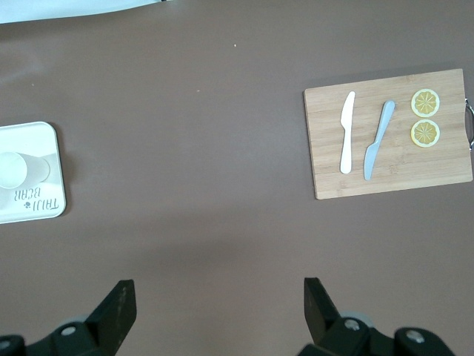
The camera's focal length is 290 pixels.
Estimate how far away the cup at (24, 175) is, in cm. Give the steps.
Actual size ≈ 6.9 cm
Edge pixels: (24, 154), (24, 188)
Size in pixels = 188 − 154 = 34 px
Depth = focal length × actual size / size in pixels = 290 × 6.9 / 34 = 58.9 cm
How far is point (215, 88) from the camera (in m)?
0.633
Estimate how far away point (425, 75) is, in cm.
59.5
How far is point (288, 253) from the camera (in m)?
0.639
